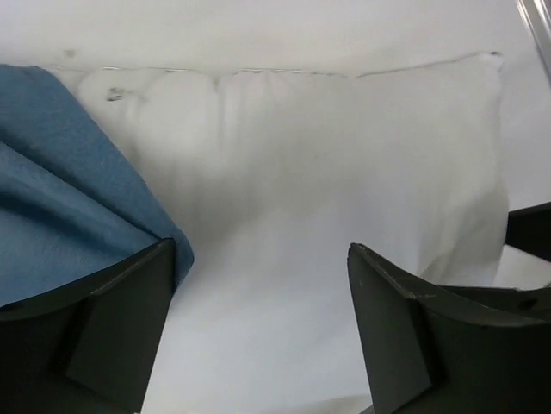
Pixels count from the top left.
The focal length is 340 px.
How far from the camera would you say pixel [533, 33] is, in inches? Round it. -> Roughly 18 in.
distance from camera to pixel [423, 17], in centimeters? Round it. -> It's about 42 cm away.
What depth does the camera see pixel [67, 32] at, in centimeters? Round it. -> Its depth is about 34 cm.
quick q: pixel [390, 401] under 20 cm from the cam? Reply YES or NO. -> YES
